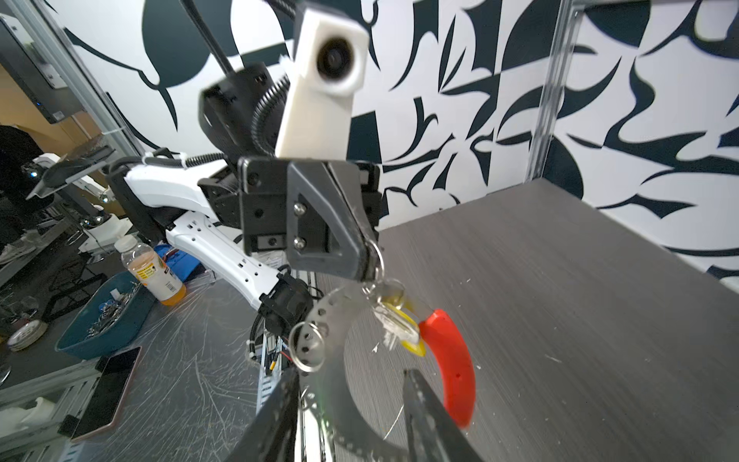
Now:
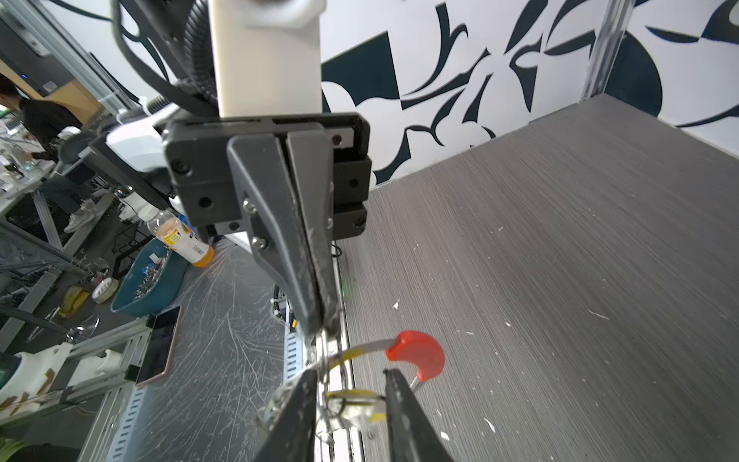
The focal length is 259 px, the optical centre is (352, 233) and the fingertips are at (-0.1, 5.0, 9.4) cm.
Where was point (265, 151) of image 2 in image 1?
[316, 169]
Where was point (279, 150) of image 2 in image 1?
[325, 170]
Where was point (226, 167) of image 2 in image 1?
[284, 182]
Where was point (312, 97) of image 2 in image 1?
[341, 148]
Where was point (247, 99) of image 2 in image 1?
[303, 146]
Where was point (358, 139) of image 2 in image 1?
[371, 179]
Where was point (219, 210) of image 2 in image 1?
[268, 220]
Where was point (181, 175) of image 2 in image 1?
[251, 185]
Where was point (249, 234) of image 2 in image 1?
[294, 235]
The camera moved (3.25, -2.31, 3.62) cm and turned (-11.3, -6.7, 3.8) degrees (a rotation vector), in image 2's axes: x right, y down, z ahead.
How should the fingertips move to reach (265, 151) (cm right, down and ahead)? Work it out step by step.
Match in image 1: (316, 169)
Lens distortion: small
With the camera's turn undone = (316, 169) rotated by (11.3, 6.7, -3.8) degrees = (339, 114)
Disparity in x = 339 - 265 = 74 px
Pixels from centre = 339 - 352 = -13 px
Depth = (focal length * move right - pixels from centre * move ahead) / disparity = (259 * 3.25 - (-13) * 3.62) / 74 = (841.75 - (-47.06)) / 74 = 888.81 / 74 = 12.0 cm
Right of the camera: about -4.0 cm
Down from the camera: about -3.5 cm
Offset = (right, down, depth) - fingertips = (-4.0, -3.5, 12.0) - (-0.1, 5.0, 9.4) = (-3.9, -8.5, 2.6) cm
Between the fingers? no
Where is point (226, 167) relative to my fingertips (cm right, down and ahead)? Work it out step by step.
Match in image 1: (284, 182)
Lens distortion: small
With the camera's turn undone = (284, 182) rotated by (11.3, 6.7, -3.8) degrees = (308, 132)
Disparity in x = 308 - 226 = 82 px
Pixels from centre = 308 - 352 = -44 px
Depth = (focal length * move right - pixels from centre * move ahead) / disparity = (259 * 3.25 - (-44) * 3.62) / 82 = (841.75 - (-159.28)) / 82 = 1001.03 / 82 = 12.2 cm
Right of the camera: about -5.9 cm
Down from the camera: about -2.9 cm
Offset = (right, down, depth) - fingertips = (-5.9, -2.9, 12.2) - (-0.1, 5.0, 9.4) = (-5.8, -7.9, 2.8) cm
Between the fingers? no
